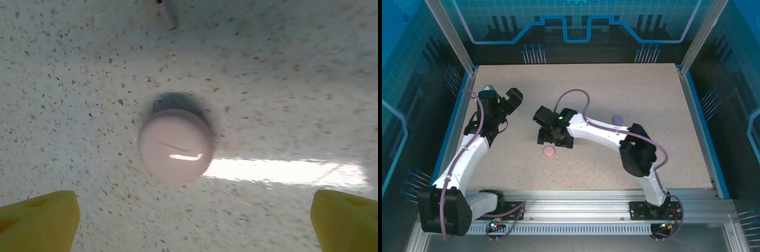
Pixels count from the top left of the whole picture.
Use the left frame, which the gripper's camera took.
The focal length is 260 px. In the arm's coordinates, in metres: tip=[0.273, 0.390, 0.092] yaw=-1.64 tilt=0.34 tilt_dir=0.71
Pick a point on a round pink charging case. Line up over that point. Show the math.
Round pink charging case: at (175, 145)
Going straight down, the gripper lands at: (222, 135)
Offset right in the image ≈ -0.026 m
Offset up in the image ≈ -0.001 m
Image right, in the arm's axes = (cos(yaw), sin(yaw)) = (cos(-1.64), sin(-1.64)) = (-0.069, -0.998)
Image up, in the arm's axes = (-sin(yaw), cos(yaw)) = (0.998, -0.069)
Move = offset right × image right + offset up × image up = -0.026 × (-0.069, -0.998) + (-0.001) × (0.998, -0.069) = (0.001, 0.026) m
Goal = tip + move = (0.273, 0.390) + (0.001, 0.026) = (0.274, 0.416) m
Length of the move = √(0.001² + 0.026²) = 0.026 m
Already lined up (within 0.02 m)? 0.026 ≥ 0.02, so no
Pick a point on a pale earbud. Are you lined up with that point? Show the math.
Pale earbud: at (158, 3)
Going straight down, the gripper lands at: (222, 135)
Offset right in the image ≈ -0.035 m
Offset up in the image ≈ 0.081 m
Image right, in the arm's axes = (cos(yaw), sin(yaw)) = (cos(-1.64), sin(-1.64)) = (-0.069, -0.998)
Image up, in the arm's axes = (-sin(yaw), cos(yaw)) = (0.998, -0.069)
Move = offset right × image right + offset up × image up = -0.035 × (-0.069, -0.998) + 0.081 × (0.998, -0.069) = (0.083, 0.029) m
Goal = tip + move = (0.273, 0.390) + (0.083, 0.029) = (0.356, 0.419) m
Length of the move = √(0.083² + 0.029²) = 0.088 m
Lined up (within 0.02 m)? 0.088 ≥ 0.02, so no
